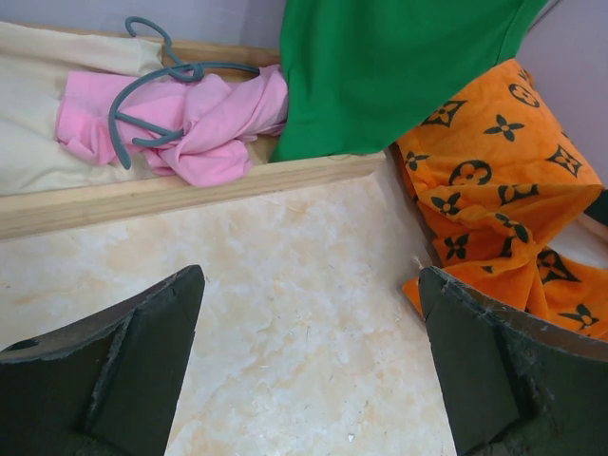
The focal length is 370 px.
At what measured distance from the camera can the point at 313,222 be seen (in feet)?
1.73

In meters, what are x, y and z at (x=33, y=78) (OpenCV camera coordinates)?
(-0.276, -0.151, 0.368)

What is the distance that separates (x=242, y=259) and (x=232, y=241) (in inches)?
1.02

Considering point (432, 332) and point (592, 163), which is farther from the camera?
point (592, 163)

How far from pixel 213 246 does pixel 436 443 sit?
0.36 metres

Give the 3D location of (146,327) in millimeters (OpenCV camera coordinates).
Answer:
(-44, 27, 100)

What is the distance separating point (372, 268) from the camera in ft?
1.76

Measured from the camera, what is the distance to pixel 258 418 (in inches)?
14.43

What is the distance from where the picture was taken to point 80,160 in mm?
341

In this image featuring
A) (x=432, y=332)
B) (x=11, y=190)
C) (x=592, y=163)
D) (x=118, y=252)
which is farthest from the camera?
(x=592, y=163)

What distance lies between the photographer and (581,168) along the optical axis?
20.22 inches

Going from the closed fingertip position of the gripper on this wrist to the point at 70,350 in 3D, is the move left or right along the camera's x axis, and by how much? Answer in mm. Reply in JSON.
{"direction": "left", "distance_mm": 46}

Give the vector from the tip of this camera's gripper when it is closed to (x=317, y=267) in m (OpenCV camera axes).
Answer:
(0.011, 0.032, 0.343)

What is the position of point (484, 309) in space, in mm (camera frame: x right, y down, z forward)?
(46, 21, 98)

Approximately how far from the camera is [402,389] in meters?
0.46

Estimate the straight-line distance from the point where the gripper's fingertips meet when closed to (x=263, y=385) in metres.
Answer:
0.28

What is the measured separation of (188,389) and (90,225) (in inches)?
7.64

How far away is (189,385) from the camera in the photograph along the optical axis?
353mm

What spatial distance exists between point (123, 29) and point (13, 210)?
0.31 meters

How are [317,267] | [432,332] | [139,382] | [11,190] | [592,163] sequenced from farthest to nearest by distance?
1. [592,163]
2. [317,267]
3. [11,190]
4. [432,332]
5. [139,382]

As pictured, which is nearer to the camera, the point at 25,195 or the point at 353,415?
the point at 25,195

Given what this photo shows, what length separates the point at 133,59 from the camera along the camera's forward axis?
1.410 ft

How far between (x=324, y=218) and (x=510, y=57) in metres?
0.30

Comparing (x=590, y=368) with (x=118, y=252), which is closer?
(x=590, y=368)

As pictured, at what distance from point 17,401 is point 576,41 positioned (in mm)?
969

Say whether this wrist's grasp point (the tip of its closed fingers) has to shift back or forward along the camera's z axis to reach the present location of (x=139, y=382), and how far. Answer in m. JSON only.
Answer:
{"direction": "back", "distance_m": 0.054}

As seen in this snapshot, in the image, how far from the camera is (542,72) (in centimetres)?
78.1
